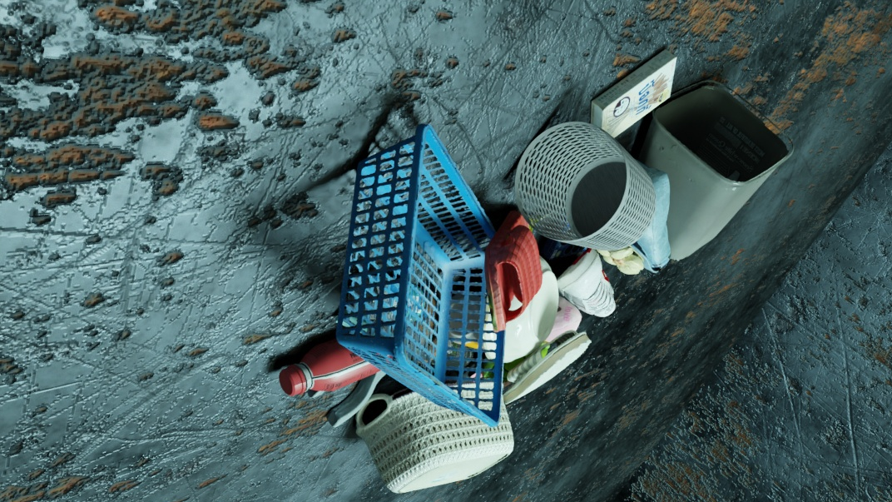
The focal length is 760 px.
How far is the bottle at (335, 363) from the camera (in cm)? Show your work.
Edges: (282, 389), (362, 358)
True size parallel to the image plane ≈ 11.1 cm
Size in the image = √((362 − 282)² + (389 − 358)²) = 86 px
Distance = focal length × true size ÷ size in the image = 760 × 11.1 ÷ 86 = 98.1 cm
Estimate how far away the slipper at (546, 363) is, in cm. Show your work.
Edges: (503, 394), (586, 333)
True size parallel to the image plane ≈ 17.1 cm
Size in the image = √((586 − 503)² + (394 − 333)²) = 103 px
Distance = focal length × true size ÷ size in the image = 760 × 17.1 ÷ 103 = 126.2 cm
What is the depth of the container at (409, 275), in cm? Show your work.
Edges: (427, 124), (415, 392)
True size parallel to the image plane ≈ 31.7 cm
Size in the image = √((427 − 415)² + (392 − 124)²) = 268 px
Distance = focal length × true size ÷ size in the image = 760 × 31.7 ÷ 268 = 89.9 cm
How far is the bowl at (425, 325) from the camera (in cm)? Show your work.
Edges: (433, 293), (434, 366)
True size parallel to the image plane ≈ 10.2 cm
Size in the image = √((434 − 433)² + (366 − 293)²) = 73 px
Distance = focal length × true size ÷ size in the image = 760 × 10.2 ÷ 73 = 106.2 cm
